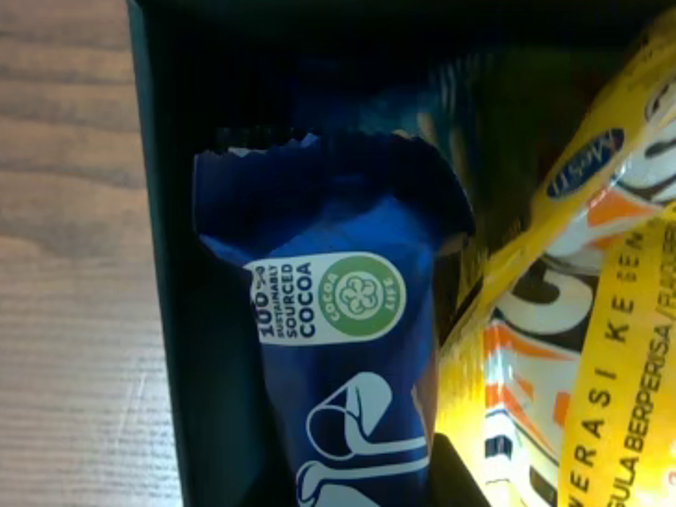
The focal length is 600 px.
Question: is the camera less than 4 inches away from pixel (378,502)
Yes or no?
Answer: Yes

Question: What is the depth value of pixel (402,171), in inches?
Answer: 3.0 inches

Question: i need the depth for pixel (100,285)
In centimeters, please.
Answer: 17.2 centimeters

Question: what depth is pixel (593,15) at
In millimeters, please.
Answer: 102 millimeters

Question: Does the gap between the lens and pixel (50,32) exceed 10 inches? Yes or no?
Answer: No

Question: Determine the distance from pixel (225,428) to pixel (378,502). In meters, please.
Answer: 0.037 meters

